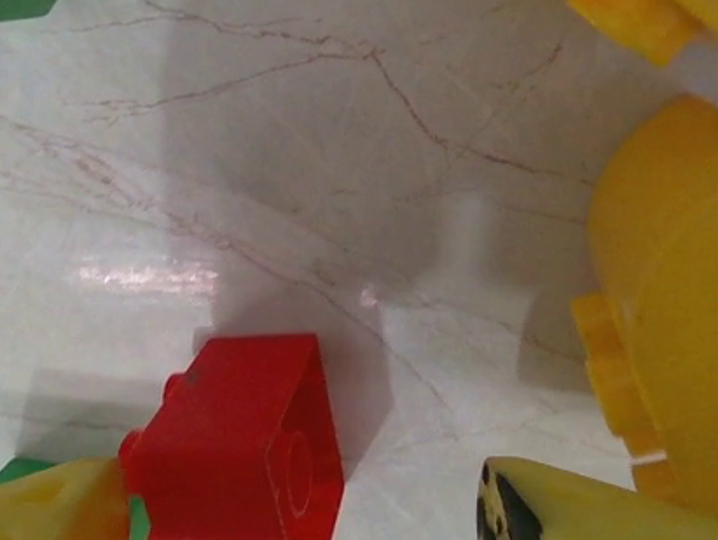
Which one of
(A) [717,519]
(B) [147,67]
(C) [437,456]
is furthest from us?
(C) [437,456]

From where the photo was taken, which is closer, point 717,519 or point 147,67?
point 717,519

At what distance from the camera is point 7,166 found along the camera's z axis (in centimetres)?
11.0

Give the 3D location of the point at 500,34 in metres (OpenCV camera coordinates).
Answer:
(0.018, -0.031, 0.091)

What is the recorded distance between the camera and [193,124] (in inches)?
4.02

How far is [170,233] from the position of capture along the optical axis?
4.34 inches

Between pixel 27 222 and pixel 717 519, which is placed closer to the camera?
pixel 717 519

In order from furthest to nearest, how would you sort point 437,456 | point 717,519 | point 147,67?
point 437,456
point 147,67
point 717,519

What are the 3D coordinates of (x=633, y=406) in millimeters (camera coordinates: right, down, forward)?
(34, 17, 89)

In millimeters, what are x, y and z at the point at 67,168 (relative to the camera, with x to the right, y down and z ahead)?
(-48, -17, 108)

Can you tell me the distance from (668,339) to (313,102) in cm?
5.5

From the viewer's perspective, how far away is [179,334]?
0.387 ft

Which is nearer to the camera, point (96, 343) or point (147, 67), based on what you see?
point (147, 67)

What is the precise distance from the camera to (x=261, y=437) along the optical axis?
0.290ft

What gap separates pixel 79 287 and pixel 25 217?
0.015 metres

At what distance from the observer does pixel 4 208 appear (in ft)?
0.371

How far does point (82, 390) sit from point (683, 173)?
105 millimetres

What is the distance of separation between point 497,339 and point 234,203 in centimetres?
4.6

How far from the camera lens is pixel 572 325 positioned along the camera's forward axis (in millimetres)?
106

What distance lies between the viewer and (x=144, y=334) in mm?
119

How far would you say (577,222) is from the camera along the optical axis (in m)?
0.100
